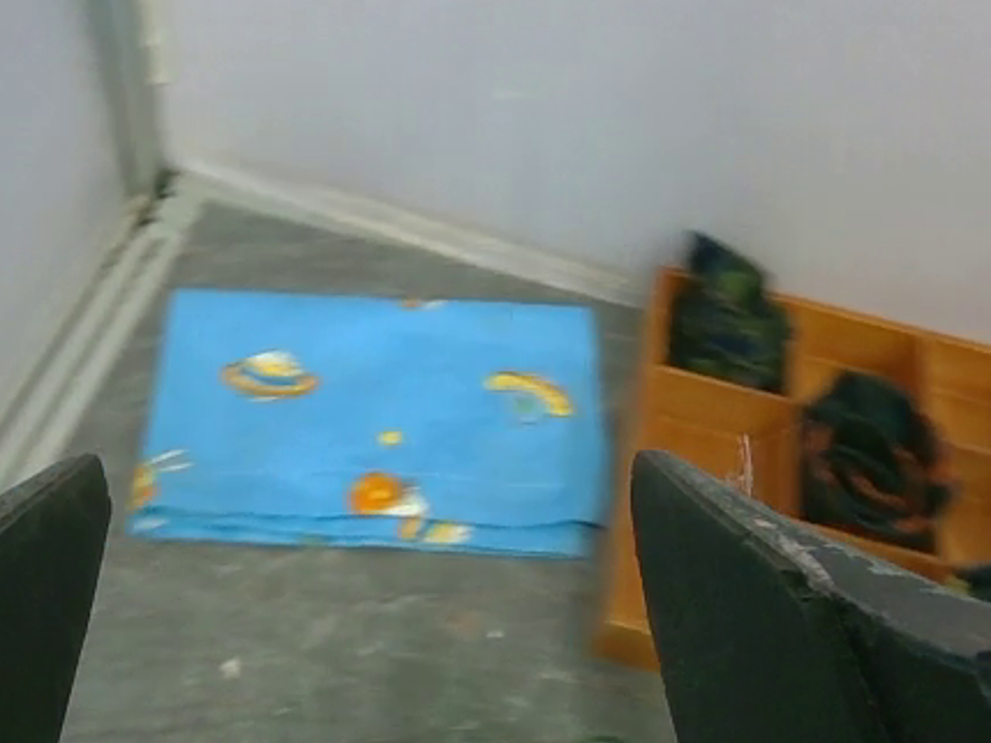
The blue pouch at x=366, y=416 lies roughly 41.2 centimetres from the fingertips.
